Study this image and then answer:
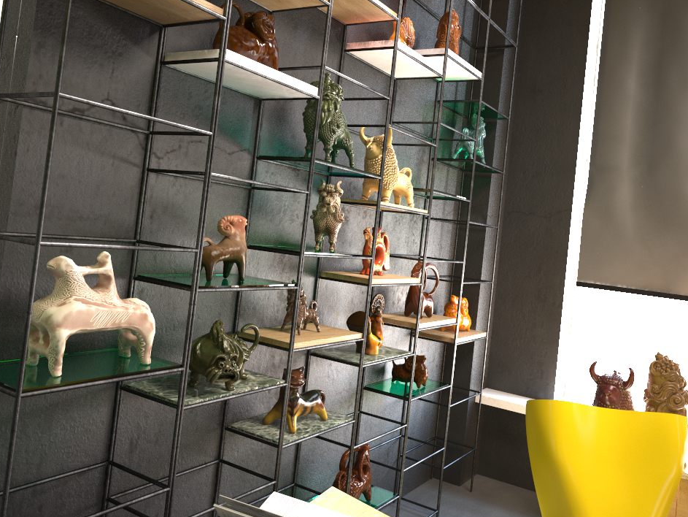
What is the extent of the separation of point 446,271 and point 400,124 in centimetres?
110

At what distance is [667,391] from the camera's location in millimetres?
3123

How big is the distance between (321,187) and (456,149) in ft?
4.93

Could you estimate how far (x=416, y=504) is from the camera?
3658 mm

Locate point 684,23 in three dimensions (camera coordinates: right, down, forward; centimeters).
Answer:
(200, -137, 367)

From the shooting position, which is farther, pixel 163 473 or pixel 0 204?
pixel 163 473

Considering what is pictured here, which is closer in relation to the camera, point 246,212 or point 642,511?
point 246,212

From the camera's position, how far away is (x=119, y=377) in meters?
1.68

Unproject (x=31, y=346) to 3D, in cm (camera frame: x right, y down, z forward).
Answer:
(-78, 22, 165)

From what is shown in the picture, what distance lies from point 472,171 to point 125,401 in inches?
86.8

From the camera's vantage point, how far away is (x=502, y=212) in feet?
13.9

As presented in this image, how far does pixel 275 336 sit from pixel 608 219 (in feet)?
8.03

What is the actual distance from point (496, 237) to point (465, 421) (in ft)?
3.78

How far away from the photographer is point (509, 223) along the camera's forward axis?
424 cm

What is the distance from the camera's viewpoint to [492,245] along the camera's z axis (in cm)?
415

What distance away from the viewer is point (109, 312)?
1701 millimetres

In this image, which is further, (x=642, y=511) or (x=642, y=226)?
(x=642, y=226)

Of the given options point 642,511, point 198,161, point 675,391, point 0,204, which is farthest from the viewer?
point 675,391

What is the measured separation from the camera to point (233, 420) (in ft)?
8.19

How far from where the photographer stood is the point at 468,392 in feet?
13.3

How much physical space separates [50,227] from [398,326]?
1.83 m

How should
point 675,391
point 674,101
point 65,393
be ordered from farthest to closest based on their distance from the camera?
1. point 674,101
2. point 675,391
3. point 65,393

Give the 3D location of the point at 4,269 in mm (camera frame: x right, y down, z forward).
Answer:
(-867, 26, 1662)
